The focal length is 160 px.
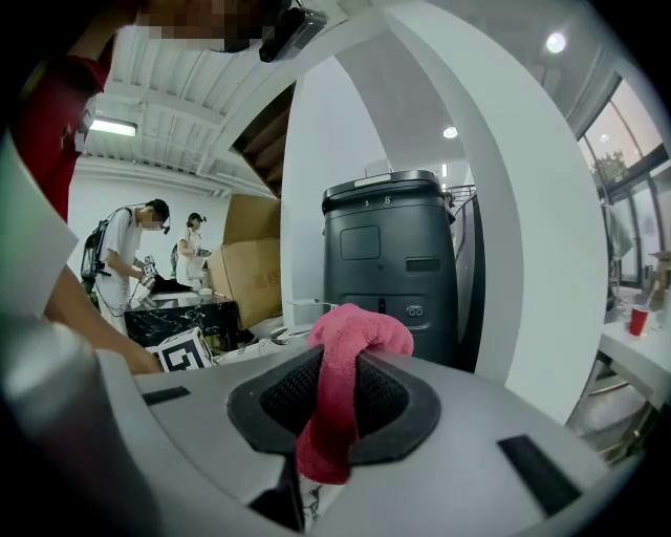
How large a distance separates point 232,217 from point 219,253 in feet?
0.725

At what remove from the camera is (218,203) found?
2691 mm

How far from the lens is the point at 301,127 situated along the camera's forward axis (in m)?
0.819

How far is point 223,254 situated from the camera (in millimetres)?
702

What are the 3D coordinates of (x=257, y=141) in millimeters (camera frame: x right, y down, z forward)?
(-1069, -1672, 1640)

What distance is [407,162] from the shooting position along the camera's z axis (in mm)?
4005

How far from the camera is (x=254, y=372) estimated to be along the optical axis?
0.064 metres

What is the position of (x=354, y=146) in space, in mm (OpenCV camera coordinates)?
(185, -1309, 1470)

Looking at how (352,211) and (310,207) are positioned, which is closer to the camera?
(352,211)

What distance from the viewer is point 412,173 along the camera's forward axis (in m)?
0.451

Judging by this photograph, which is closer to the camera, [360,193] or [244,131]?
[360,193]

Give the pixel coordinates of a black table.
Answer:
[167, 305]

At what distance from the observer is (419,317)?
492 mm

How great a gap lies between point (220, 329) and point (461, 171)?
627.8cm

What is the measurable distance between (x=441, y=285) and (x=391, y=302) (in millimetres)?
182

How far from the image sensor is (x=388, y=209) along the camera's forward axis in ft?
1.780

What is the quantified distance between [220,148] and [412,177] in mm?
2528

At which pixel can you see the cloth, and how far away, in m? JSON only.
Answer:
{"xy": [342, 367], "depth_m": 0.095}

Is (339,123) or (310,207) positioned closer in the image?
(310,207)

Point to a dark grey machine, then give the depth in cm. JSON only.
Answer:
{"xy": [391, 262], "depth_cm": 53.4}
